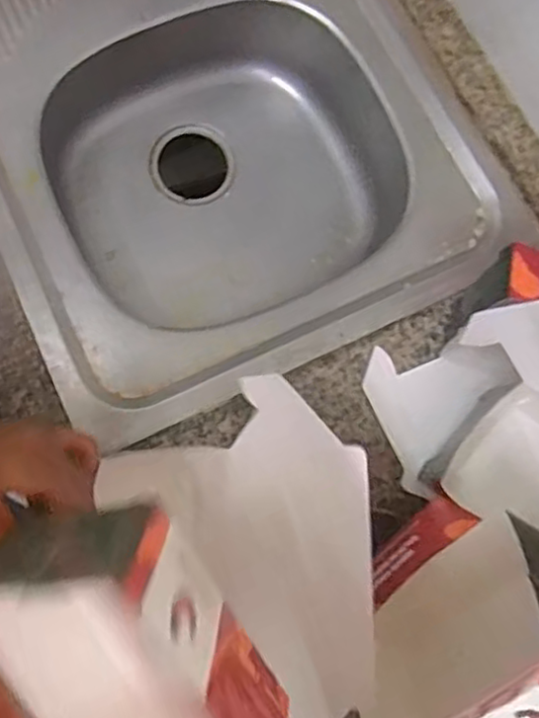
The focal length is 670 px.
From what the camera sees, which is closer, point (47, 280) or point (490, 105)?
point (47, 280)

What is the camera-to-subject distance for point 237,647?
15.66 inches

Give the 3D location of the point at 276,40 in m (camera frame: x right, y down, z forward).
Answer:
(0.007, -0.385, 0.786)

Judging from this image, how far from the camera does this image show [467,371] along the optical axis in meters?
0.66

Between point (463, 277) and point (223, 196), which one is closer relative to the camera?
point (463, 277)

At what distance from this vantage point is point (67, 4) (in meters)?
0.68

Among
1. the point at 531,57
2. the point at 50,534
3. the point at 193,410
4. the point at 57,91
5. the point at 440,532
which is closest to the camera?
the point at 50,534

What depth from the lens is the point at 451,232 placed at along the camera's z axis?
28.06 inches

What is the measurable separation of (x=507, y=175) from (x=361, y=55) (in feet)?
0.68

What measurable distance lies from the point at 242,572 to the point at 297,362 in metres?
0.20

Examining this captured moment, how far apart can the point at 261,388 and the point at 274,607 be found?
16.9 cm

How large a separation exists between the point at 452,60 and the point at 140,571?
2.092ft

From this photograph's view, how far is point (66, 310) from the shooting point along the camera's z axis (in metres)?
0.63

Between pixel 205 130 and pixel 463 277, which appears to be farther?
pixel 205 130

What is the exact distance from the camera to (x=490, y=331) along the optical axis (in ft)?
1.93

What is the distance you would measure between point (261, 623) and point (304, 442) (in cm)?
14.1

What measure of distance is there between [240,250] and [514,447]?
0.37 m

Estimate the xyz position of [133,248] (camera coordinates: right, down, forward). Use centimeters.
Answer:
(-16.8, -13.7, 79.7)

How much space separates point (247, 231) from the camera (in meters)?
0.81

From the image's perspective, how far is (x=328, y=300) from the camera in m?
0.68

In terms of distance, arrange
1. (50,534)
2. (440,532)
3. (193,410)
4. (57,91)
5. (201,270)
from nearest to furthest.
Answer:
(50,534) → (440,532) → (193,410) → (57,91) → (201,270)

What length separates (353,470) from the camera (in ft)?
1.67

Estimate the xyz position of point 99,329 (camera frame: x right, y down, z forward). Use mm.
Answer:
(-167, -30, 640)
